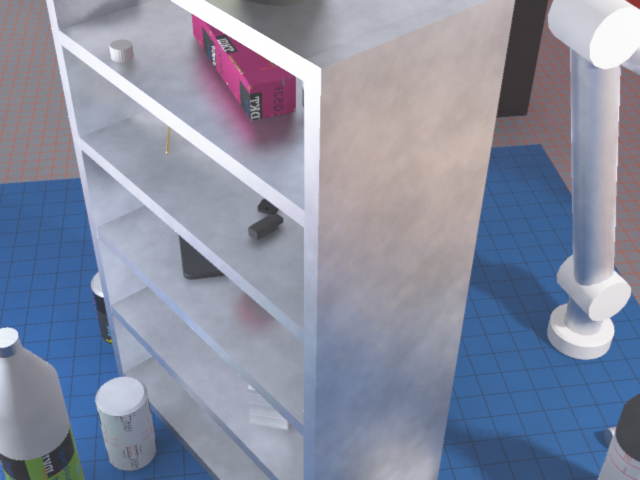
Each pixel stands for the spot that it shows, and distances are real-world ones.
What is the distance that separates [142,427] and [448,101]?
641 millimetres

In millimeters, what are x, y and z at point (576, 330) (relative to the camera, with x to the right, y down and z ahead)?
(392, 138, 1362)

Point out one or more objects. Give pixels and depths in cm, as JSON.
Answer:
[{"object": "plug", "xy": [265, 226], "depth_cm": 90.9}, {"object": "box", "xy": [247, 73], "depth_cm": 82.1}]

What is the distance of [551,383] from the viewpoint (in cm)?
133.2

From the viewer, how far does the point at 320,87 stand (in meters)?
0.637

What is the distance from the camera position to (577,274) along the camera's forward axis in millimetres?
1299

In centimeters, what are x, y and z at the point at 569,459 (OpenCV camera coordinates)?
(34.3, 30.2, 122.6)

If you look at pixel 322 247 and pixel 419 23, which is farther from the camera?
pixel 322 247

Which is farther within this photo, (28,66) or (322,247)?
(28,66)

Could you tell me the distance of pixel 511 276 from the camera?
4.976 feet

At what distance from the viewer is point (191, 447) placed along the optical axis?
47.72 inches

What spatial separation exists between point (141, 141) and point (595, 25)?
529mm

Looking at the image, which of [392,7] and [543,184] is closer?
[392,7]

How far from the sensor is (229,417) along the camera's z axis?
1.080m

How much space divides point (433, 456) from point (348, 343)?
1.131 feet

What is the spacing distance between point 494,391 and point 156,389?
49.5 cm

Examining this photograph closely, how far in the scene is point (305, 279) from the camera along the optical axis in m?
0.770

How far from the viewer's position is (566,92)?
12.072 ft
